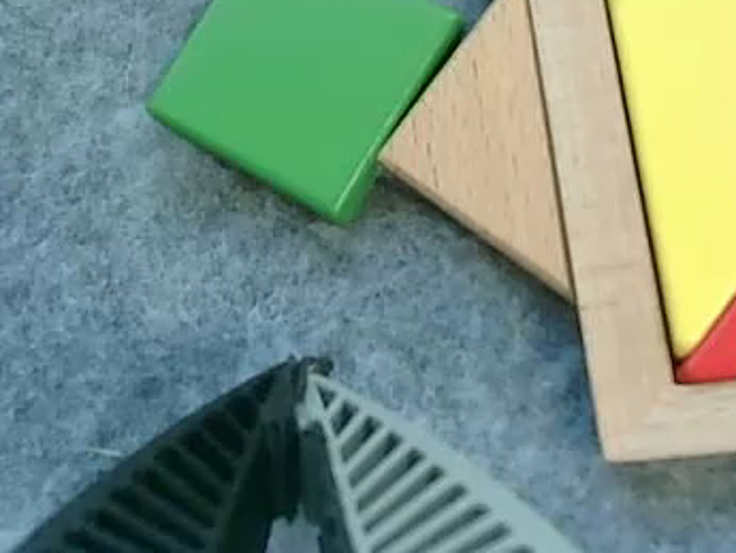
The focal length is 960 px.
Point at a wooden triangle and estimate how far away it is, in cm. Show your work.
Position in the image: (493, 152)
Edge pixels: (380, 160), (547, 134)
Apparent size = √((547 − 380)² + (160 − 134)²) = 169 px
True size ≈ 2.4 cm
Distance = focal length × true size / apparent size = 960 × 2.4 / 169 = 13.6 cm
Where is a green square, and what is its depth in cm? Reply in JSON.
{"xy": [308, 71], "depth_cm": 14.5}
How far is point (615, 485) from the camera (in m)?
0.13
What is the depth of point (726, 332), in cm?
12.3
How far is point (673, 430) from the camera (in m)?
0.12
